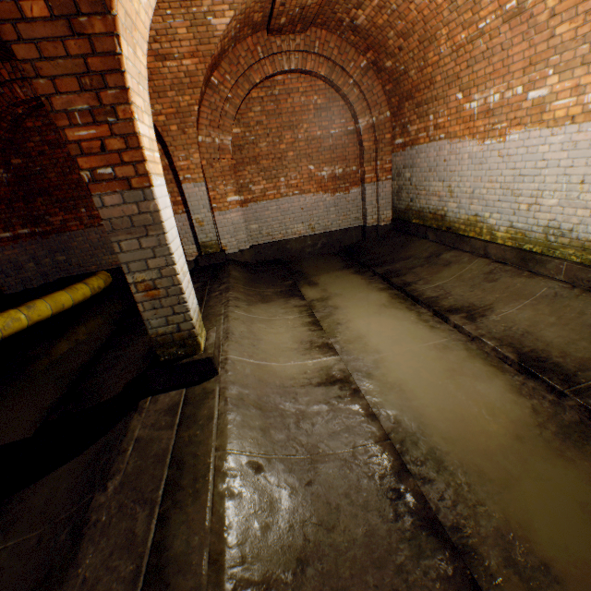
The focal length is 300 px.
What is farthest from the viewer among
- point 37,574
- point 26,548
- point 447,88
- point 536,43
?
point 447,88

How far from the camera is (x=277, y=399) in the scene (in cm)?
285

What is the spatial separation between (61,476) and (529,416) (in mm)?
4021

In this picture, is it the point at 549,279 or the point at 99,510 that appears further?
the point at 549,279

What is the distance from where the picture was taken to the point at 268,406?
272 cm

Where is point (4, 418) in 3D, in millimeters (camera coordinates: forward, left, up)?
(3564, 3514, -1487)

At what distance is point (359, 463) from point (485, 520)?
32.9 inches

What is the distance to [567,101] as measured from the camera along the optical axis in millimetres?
3391

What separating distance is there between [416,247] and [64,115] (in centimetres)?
604

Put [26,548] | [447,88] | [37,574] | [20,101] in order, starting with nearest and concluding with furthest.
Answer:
1. [37,574]
2. [26,548]
3. [447,88]
4. [20,101]

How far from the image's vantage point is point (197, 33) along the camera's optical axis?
4777 mm

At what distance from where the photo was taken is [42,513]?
86.0 inches

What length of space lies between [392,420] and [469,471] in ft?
2.23

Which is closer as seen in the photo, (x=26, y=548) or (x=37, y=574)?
(x=37, y=574)

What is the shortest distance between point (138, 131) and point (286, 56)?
564 cm

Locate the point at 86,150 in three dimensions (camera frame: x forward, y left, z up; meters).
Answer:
(2.15, 1.52, 1.05)

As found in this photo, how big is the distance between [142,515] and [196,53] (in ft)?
21.0

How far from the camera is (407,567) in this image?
1.65 metres

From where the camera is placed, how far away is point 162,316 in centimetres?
274

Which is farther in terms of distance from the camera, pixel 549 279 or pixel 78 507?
pixel 549 279

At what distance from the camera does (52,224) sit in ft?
23.0

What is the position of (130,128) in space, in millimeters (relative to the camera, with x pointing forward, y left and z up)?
(2148, 1198, 1212)

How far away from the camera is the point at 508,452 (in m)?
2.31
